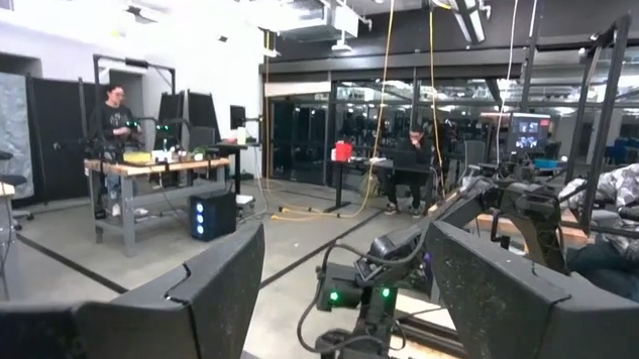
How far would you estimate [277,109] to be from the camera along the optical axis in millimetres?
6123

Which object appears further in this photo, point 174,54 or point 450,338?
point 174,54

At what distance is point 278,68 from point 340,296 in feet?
19.295

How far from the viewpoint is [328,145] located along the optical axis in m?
5.752

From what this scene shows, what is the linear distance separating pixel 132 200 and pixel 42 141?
2.153 m

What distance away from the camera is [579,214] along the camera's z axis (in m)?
1.764

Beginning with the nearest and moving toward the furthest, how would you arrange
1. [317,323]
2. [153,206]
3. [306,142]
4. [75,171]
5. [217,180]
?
[317,323] → [153,206] → [217,180] → [75,171] → [306,142]

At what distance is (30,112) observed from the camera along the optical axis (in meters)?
3.982

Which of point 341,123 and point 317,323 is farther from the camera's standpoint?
point 341,123

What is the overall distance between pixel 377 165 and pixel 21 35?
472.8cm

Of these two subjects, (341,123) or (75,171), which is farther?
(341,123)

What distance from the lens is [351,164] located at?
4.967 meters

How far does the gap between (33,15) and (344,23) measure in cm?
395.0

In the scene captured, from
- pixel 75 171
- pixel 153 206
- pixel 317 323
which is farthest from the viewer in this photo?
pixel 75 171

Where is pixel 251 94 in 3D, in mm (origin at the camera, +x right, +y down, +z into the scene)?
(-1214, -1531, 5879)

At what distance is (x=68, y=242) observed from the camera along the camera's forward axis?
3.429m

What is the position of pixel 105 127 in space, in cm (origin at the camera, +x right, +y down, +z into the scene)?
(-215.7, -52.4, 328.4)

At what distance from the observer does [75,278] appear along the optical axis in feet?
8.890

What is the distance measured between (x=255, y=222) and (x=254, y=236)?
4425mm

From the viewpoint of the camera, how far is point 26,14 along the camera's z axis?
3934 millimetres

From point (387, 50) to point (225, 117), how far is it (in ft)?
9.276

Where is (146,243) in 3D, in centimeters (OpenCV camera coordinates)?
(-185.0, 68.6, 349.0)

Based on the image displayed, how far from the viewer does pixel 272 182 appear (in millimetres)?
6563
